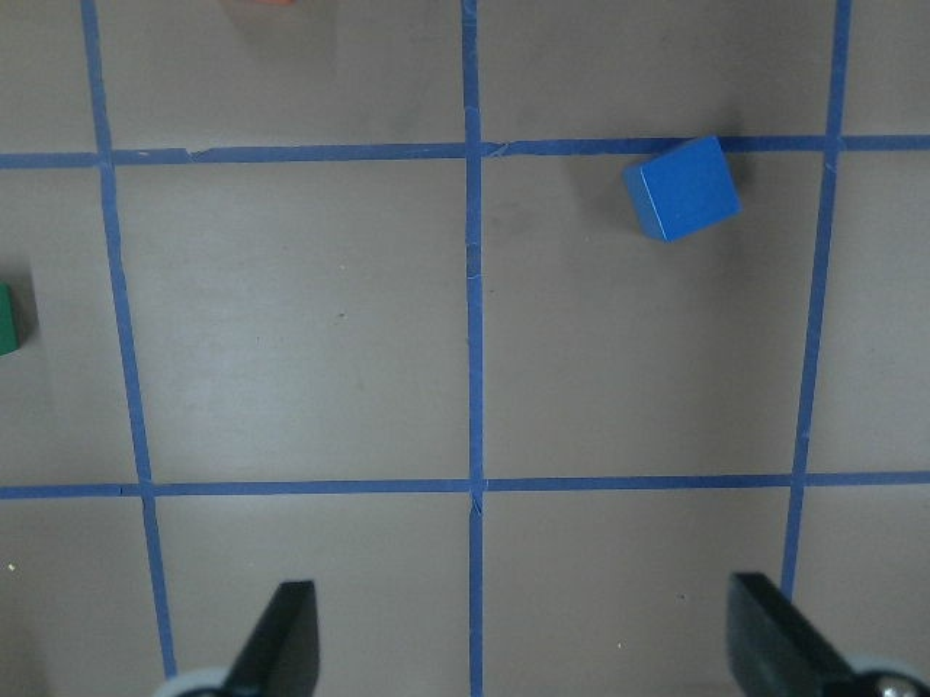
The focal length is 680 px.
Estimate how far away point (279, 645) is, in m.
0.119
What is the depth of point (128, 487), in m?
0.505
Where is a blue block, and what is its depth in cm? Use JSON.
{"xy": [683, 192], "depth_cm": 40.4}
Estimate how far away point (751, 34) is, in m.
0.432
